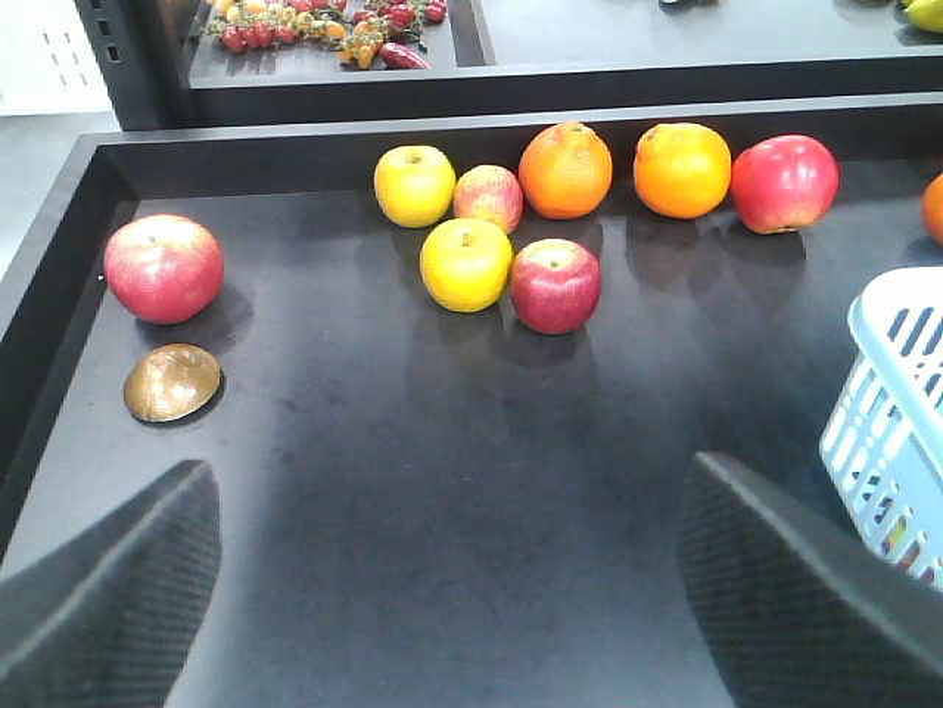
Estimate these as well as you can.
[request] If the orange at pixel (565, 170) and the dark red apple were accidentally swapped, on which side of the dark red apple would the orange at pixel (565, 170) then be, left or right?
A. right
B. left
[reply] A
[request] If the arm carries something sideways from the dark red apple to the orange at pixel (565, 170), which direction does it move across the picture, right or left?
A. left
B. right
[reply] A
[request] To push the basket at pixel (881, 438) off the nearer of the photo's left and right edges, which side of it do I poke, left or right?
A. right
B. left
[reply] B
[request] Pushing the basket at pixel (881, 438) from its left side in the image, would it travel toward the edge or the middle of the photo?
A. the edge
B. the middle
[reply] A
